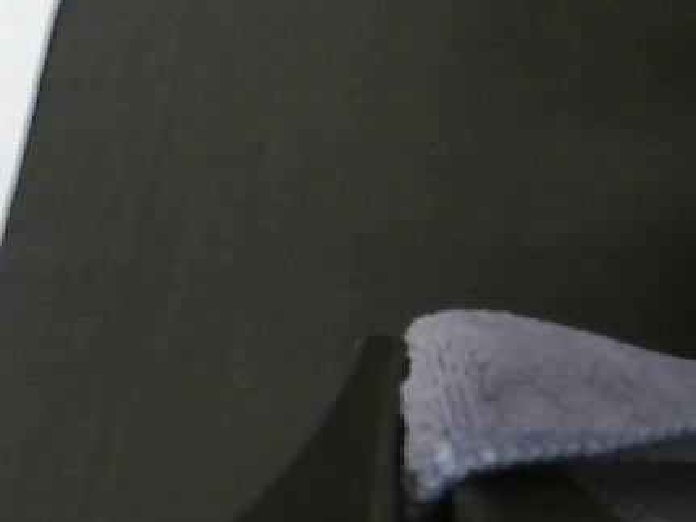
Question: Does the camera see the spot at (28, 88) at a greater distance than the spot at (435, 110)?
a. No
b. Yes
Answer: b

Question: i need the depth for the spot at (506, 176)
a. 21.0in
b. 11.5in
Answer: a

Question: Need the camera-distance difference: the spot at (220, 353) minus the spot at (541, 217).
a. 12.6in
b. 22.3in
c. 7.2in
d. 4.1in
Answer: c

